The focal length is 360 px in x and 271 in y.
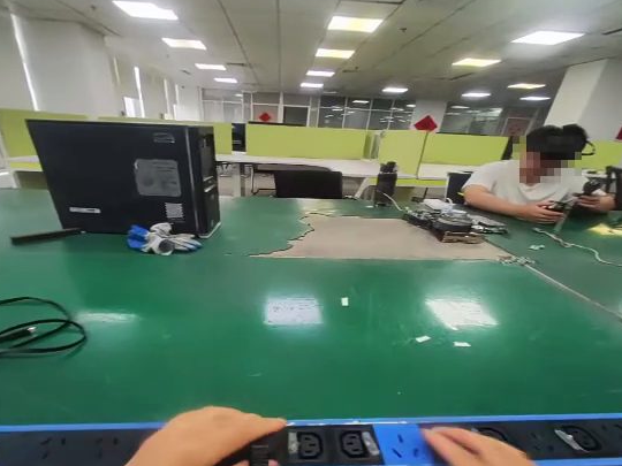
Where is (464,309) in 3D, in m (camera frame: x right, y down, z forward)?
(0.276, 0.184, 0.646)

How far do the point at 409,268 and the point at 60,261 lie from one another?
30.55 inches

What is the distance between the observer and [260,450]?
0.243 m

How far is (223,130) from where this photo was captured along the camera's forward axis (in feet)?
12.742

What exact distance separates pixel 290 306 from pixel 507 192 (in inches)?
63.04

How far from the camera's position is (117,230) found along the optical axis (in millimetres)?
1005

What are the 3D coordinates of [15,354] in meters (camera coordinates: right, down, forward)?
(-0.383, 0.209, 0.433)

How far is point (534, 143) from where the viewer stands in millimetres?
1662

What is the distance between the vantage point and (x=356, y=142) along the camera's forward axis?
168.45 inches

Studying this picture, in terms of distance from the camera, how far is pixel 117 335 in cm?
48.9

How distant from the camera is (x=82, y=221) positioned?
39.70 inches

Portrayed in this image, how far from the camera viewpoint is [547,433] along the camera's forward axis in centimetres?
32.0

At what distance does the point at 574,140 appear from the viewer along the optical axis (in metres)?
1.657

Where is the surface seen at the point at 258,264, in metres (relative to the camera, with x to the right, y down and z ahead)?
(-0.118, 0.097, 0.806)
